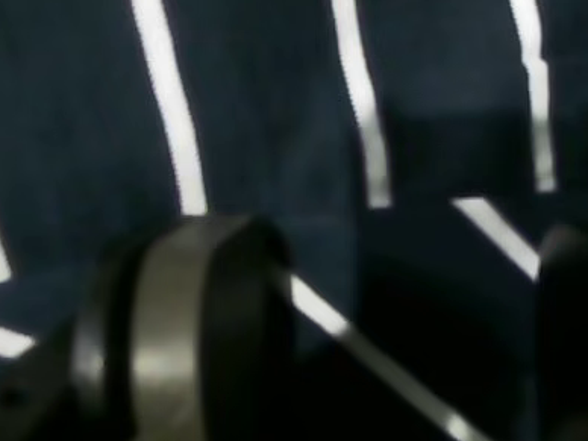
- What's the depth of pixel (431, 123) in this frame, in cm? Reply in plain English.
- About 13.8 cm from the camera.
- Give me the depth of the striped T-shirt at pixel (21, 37). (in cm) Reply in plain English.
- Its depth is about 13.2 cm.
- Depth estimate for pixel (470, 126), please. (in cm) Reply in plain English.
- It's about 13.8 cm away.
- How far off is pixel (390, 165) from whoever took this picture, in cm? Reply in plain English.
- Depth: 13.7 cm.
- Could you tell me how far apart pixel (29, 138) and the striped T-shirt at pixel (21, 37) really are, in cm? Reply in plain English.
- They're about 1.5 cm apart.
- Where along the depth axis is pixel (132, 187), counting from the camera, in cm? Reply in plain English.
- The depth is 13.6 cm.
